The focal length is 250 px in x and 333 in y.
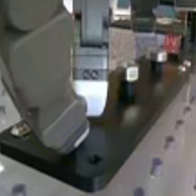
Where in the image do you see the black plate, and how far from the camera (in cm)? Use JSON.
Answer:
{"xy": [95, 166], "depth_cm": 12.0}

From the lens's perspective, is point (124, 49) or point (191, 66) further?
point (124, 49)

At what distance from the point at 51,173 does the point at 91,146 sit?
23 mm

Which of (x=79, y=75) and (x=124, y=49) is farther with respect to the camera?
(x=124, y=49)

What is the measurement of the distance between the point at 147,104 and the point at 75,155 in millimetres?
73

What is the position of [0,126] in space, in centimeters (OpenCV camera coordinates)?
(-6.2, 1.4, 17.3)

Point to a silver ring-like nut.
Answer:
(20, 129)

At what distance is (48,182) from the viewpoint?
0.404 ft

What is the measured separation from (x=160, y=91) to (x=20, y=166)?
0.385ft

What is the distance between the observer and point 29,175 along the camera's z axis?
129 millimetres

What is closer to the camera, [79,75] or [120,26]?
[79,75]

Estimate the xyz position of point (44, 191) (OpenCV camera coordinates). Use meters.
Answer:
(-0.024, 0.032, 0.118)

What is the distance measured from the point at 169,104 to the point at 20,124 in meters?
0.113

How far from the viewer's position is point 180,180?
120mm

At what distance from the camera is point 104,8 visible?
0.505ft

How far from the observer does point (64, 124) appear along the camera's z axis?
100mm

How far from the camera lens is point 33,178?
126mm

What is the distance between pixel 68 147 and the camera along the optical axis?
12.4 cm

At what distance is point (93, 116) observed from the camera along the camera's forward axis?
0.542 ft
